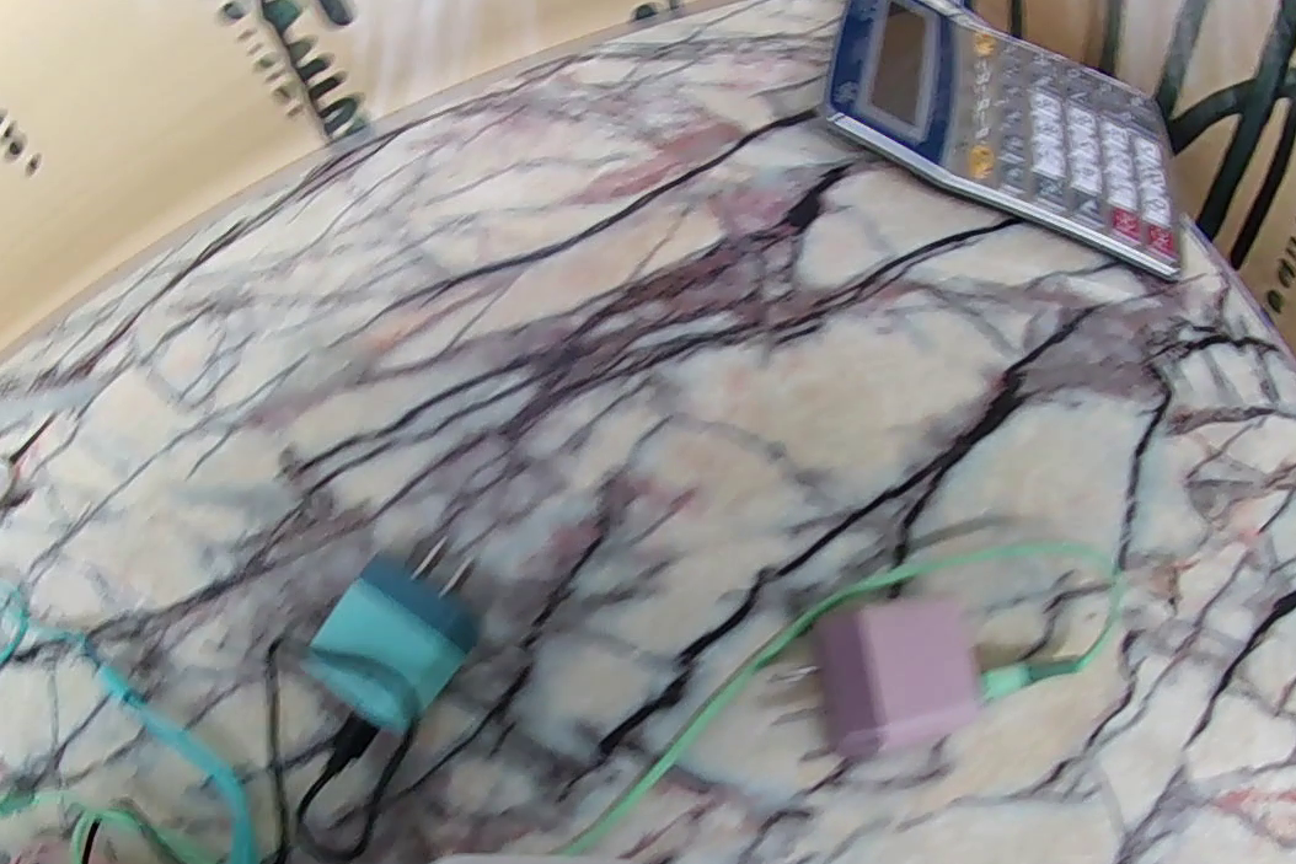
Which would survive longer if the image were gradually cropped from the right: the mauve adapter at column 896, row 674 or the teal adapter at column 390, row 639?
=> the teal adapter
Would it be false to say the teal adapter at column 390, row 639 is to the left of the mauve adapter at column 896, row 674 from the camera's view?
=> no
